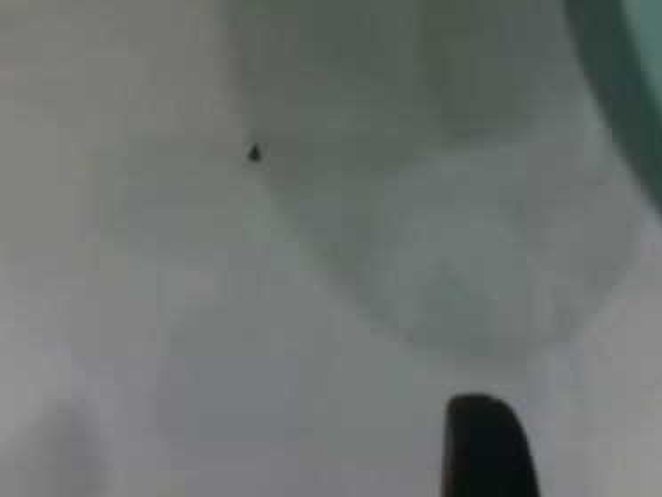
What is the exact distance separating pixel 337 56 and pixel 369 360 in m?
0.07

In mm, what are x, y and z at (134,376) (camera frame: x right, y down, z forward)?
(-43, 28, 237)

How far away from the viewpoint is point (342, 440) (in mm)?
265

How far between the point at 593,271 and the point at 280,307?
0.10 m

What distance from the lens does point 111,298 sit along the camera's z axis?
234mm

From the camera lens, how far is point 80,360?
0.23 m

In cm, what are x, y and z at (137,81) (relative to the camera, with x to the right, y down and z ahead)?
(-4.2, -3.6, 23.5)

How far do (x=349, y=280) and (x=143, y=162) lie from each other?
6.0 centimetres

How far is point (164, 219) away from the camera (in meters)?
0.24

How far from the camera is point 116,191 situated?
0.764 ft

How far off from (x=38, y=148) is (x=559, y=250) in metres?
0.14

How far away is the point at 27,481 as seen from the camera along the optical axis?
22.7 cm

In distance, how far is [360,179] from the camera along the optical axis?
26.5 cm

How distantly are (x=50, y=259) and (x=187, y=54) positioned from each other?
5.4 cm

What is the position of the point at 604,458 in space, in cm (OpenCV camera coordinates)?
(7.5, 5.8, 30.5)

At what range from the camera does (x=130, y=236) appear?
0.771ft

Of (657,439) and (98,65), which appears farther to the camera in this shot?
(657,439)

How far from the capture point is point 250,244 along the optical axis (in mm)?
250

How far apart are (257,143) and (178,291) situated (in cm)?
3.9
